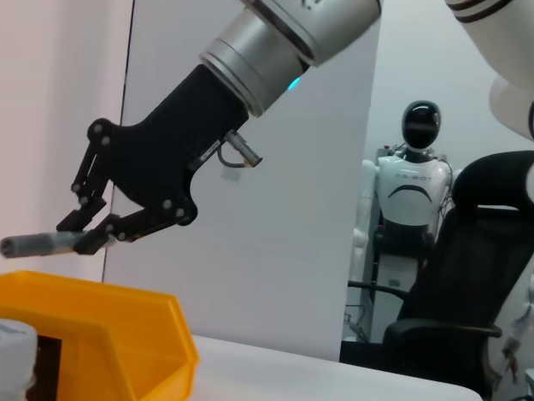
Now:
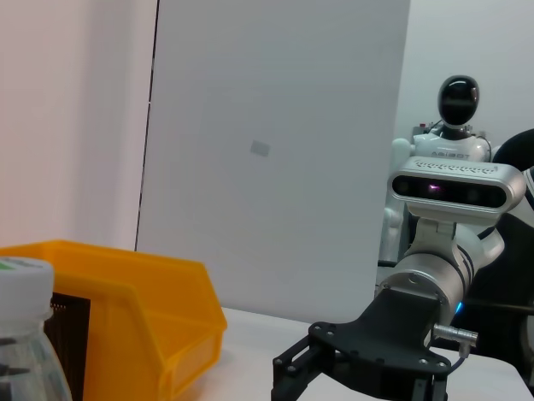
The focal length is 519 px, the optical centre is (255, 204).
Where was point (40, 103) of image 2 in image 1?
[9, 129]
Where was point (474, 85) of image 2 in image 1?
[436, 111]
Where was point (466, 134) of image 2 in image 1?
[429, 157]
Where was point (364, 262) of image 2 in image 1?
[334, 289]
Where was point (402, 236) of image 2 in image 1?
[367, 256]
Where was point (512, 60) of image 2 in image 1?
[472, 86]
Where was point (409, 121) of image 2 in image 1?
[376, 143]
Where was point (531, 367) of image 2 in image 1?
[491, 386]
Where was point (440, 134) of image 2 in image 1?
[403, 157]
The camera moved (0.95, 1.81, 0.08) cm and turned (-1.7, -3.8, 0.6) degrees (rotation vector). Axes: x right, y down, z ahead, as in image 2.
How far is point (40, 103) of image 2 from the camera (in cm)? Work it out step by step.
Same point in image 1: (9, 129)
Lens distortion: small
Corrected for the turn = (9, 129) rotated by (1.7, 3.8, -0.6) degrees = (48, 118)
Shift in y = 118 - 103 = 15 px
Pixels from centre = 118 - 204 = -86 px
Depth = (focal length × move down - pixels from centre × move ahead) / shift = (519 × 1.81 - (-86) × 0.08) / 15 = (939.39 - (-6.88)) / 15 = 946.27 / 15 = 63.1 cm
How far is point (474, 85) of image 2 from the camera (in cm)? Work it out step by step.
Same point in image 1: (436, 111)
Lens distortion: small
Corrected for the turn = (436, 111) rotated by (1.7, 3.8, -0.6) degrees = (476, 90)
Shift in y = 90 - 85 = 5 px, too small to triangulate
Depth by eye ≈ 202.6 cm
